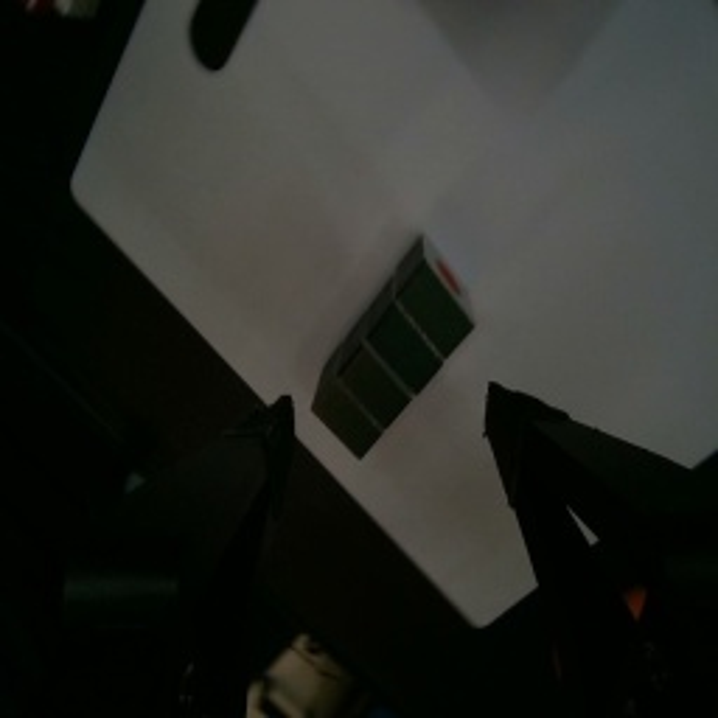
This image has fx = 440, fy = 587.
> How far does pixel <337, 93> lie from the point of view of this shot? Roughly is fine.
~21 cm
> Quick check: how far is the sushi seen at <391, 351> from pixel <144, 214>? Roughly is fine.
~15 cm
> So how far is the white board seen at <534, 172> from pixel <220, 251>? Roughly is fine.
~17 cm
